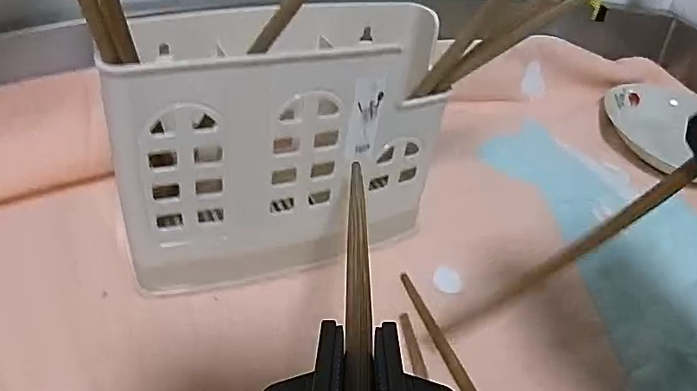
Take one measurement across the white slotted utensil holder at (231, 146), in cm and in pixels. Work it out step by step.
Actual span ≈ 15.3 cm
Edges: (262, 8), (297, 268)
Span in the image = √((297 - 262)² + (268 - 8)²) = 262 px
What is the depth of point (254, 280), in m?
0.308
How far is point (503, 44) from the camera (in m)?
0.278
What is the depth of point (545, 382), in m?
0.275
